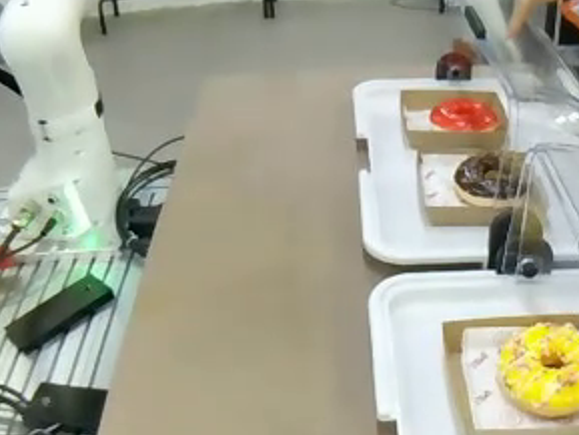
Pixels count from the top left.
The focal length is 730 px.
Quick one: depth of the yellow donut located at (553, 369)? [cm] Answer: 55.9
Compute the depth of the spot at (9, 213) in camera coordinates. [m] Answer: 1.060
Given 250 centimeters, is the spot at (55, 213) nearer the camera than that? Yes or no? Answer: Yes.
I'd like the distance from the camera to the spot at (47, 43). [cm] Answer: 90.9
